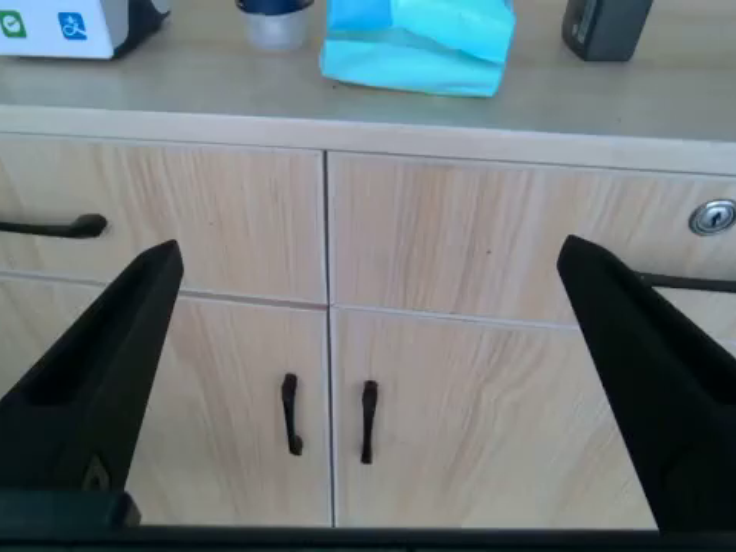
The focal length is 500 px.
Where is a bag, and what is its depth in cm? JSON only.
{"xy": [405, 45], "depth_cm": 26.8}
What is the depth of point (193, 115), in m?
0.28
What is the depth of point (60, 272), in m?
0.39
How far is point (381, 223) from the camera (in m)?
0.31
